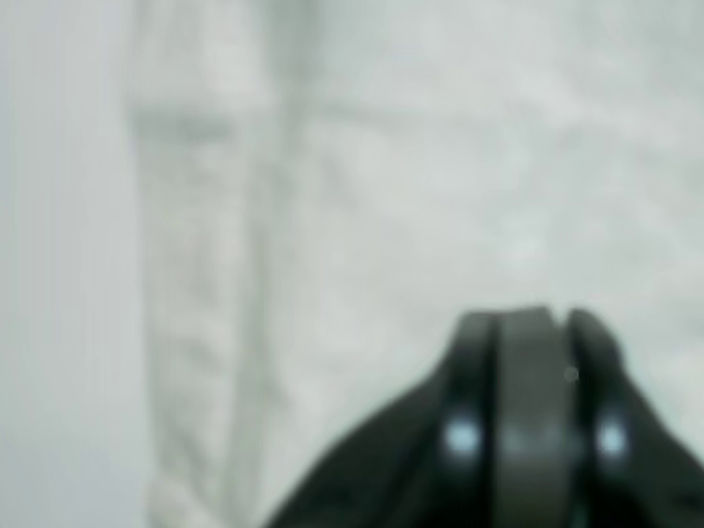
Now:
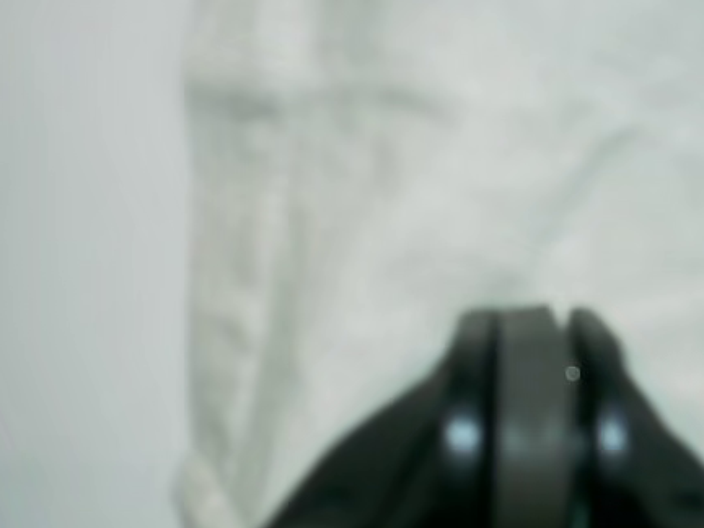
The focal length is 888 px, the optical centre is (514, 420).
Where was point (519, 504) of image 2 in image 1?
on the gripper
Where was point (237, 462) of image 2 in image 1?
[217, 479]
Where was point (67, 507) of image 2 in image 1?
out of view
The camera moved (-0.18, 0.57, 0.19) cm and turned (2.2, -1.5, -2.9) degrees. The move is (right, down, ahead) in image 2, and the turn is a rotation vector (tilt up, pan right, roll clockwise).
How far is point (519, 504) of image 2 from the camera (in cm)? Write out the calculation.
Same point in image 1: it moves with the camera, so can't triangulate
Depth by eye ≈ 9.4 cm
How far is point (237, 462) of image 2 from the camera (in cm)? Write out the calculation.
Same point in image 1: (217, 479)
Lens distortion: small
Without the rotation = (217, 479) rotated by (-2.2, 1.5, 2.9) degrees = (238, 498)
Disparity in y = 498 - 462 = 36 px
Pixels from centre = 498 - 420 = 78 px
Depth = (focal length × move down - pixels from centre × move ahead) / disparity = (888 × 0.57 - 78 × 0.19) / 36 = (506.16 - 14.82) / 36 = 491.34 / 36 = 13.6 cm
